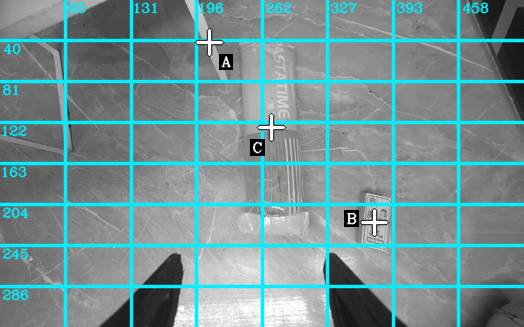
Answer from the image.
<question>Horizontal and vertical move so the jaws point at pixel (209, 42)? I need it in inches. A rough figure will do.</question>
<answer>2in left, then 4in up</answer>
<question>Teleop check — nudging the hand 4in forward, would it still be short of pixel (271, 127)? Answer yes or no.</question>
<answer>Yes</answer>
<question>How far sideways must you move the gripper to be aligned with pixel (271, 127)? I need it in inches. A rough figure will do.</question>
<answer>1in right</answer>
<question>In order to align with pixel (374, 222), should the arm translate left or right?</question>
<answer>Right</answer>
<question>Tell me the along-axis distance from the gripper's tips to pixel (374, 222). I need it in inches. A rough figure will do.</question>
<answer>Roughly 4in</answer>
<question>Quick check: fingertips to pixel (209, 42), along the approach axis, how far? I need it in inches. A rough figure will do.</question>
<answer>Roughly 8in</answer>
